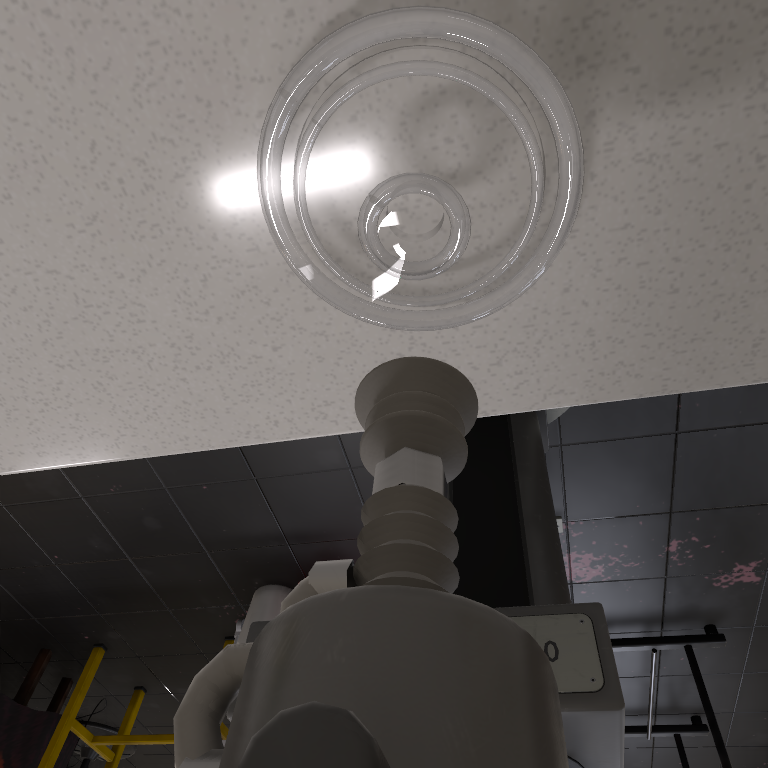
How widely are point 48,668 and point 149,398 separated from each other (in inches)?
107.73

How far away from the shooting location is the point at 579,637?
0.449 m

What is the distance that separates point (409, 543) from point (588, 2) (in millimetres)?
171

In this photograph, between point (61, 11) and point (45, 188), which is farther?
point (45, 188)

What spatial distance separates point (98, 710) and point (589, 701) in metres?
2.898

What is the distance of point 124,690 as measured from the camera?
8.295 ft

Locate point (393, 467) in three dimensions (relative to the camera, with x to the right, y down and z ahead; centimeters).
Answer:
(0.2, 1.4, 10.4)

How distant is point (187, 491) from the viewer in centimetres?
172.5

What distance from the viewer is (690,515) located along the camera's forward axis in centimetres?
163.0

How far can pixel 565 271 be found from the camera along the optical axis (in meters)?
0.232

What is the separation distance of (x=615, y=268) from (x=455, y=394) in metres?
0.141

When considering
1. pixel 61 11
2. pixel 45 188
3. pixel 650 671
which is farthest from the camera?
pixel 650 671

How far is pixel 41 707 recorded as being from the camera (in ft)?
8.837

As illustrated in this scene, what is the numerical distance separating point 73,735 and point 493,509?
212.0 cm

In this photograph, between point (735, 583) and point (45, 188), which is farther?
point (735, 583)

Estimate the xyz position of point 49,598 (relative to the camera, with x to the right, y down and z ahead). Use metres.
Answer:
(-1.156, 0.741, 2.131)

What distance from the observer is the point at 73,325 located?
0.266m

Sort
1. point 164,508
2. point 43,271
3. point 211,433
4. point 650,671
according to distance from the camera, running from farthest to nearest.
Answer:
point 650,671 → point 164,508 → point 211,433 → point 43,271

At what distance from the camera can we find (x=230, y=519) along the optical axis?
1787 millimetres

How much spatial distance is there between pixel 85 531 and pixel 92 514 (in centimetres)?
9.6

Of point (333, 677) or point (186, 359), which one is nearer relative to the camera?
point (333, 677)

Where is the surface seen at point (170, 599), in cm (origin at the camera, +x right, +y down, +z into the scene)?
(-71.9, 72.6, 207.6)

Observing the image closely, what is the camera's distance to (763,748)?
241.6 cm
